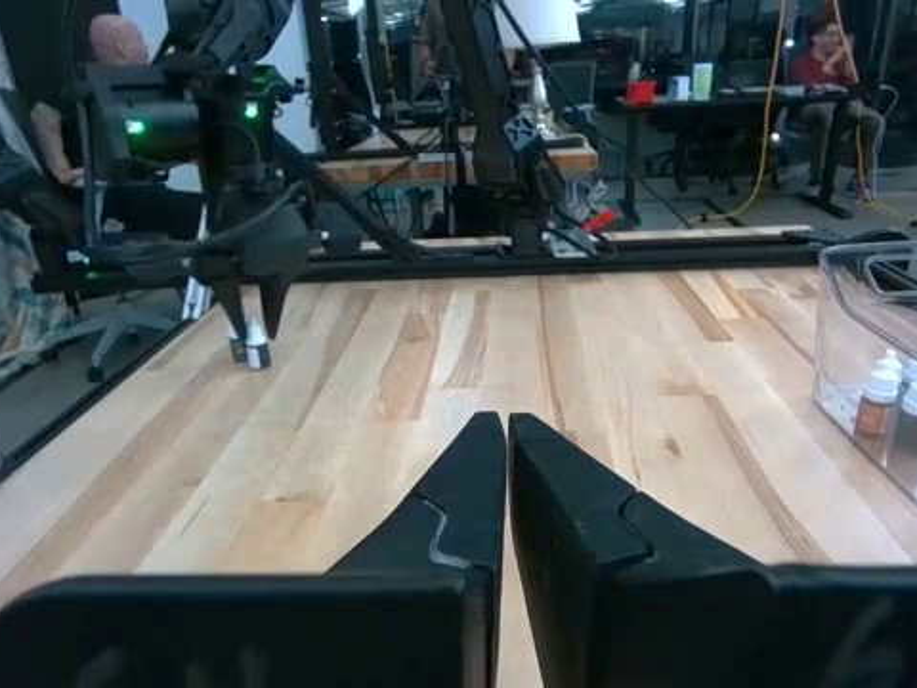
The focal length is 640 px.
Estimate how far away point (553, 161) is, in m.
0.708
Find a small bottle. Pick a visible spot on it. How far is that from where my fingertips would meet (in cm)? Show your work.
Where the fingertips would meet: at (517, 453), depth ≈ 10.9 cm
Small bottle: at (881, 392), depth ≈ 38.4 cm
Forward = object depth - fingertip depth = 38.4 - 10.9 = 27.5 cm
Right of the fingertips ≈ 25.0 cm
Down from the fingertips ≈ 1.1 cm
Distance = √(forward² + right² + down²) = √(27.5² + 25.0² + 1.1²) = 37.2 cm
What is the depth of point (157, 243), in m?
0.466
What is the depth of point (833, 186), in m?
3.440
